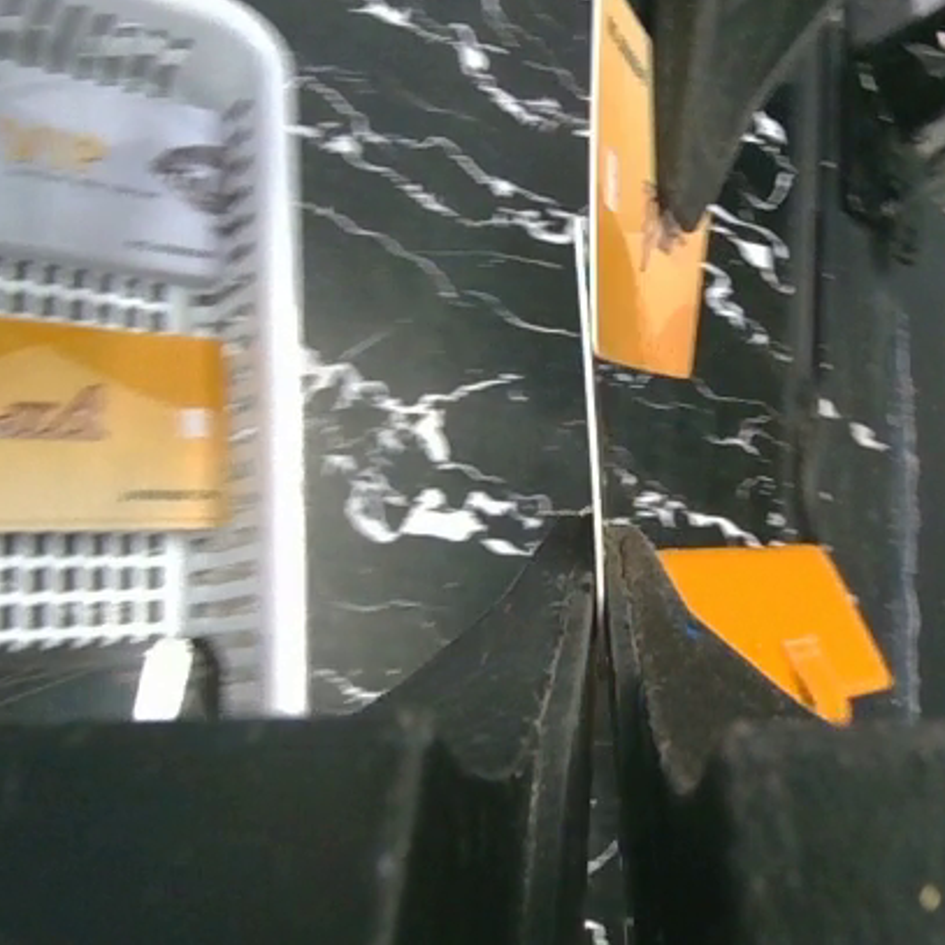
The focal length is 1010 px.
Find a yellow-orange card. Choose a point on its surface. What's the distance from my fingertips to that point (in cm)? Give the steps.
Where the fingertips would meet: pixel (596, 545), depth: about 14.9 cm
Yellow-orange card: pixel (47, 426), depth: about 26.5 cm
Ahead = object depth - fingertip depth = 26.5 - 14.9 = 11.6 cm
Right of the fingertips: about -14.8 cm
Down from the fingertips: about -1.7 cm
Total distance = sqrt(ahead^2 + right^2 + down^2) = sqrt(11.6^2 + (-14.8)^2 + (-1.7)^2) = 18.9 cm
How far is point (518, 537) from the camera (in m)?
0.38
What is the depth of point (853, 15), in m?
0.62
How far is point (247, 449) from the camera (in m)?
0.29
